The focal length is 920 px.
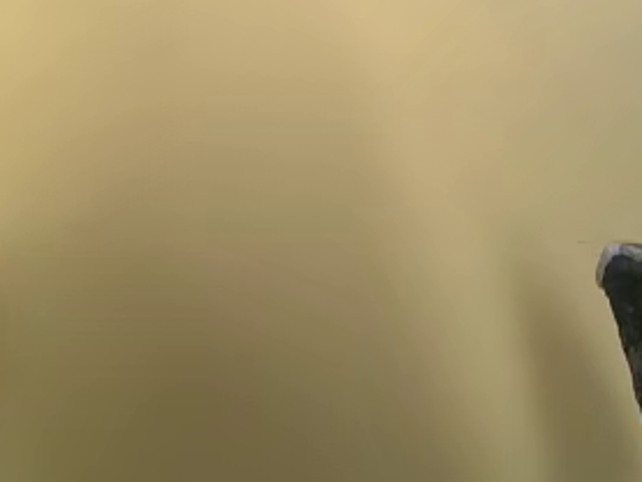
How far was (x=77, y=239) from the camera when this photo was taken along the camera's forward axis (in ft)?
0.34

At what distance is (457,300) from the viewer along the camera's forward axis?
0.12 m

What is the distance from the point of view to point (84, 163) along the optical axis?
11.0cm

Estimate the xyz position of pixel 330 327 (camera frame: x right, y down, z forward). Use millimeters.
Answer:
(1, 11, 115)

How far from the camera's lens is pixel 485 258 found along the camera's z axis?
129mm

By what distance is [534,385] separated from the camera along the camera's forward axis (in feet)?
0.40

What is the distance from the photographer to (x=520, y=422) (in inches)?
4.65

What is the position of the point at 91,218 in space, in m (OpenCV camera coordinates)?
(-0.028, -0.003, 0.107)

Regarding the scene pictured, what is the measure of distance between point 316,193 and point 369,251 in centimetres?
1.1

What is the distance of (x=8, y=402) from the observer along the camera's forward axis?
0.09m

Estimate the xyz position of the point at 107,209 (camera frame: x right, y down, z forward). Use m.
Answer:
(-0.026, -0.004, 0.109)

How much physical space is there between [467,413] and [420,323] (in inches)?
0.50

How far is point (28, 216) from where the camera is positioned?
0.10 metres

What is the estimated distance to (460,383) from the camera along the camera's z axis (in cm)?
11.8
